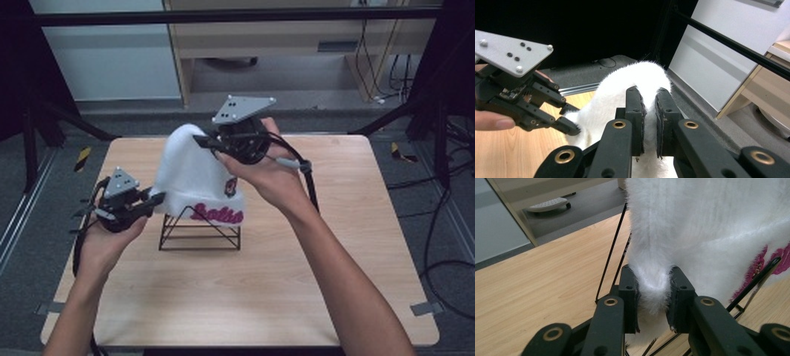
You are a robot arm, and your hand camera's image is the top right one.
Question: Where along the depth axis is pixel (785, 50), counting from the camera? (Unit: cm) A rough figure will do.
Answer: 96 cm from the camera.

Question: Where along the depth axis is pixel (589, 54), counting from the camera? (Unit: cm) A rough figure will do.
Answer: 152 cm from the camera.

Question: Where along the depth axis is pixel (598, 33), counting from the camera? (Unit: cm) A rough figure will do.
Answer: 141 cm from the camera.

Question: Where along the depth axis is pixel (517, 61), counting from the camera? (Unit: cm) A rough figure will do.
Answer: 16 cm from the camera.

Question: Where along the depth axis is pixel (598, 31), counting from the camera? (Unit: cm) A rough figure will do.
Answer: 139 cm from the camera.

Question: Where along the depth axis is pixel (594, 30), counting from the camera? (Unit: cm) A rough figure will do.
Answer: 137 cm from the camera.

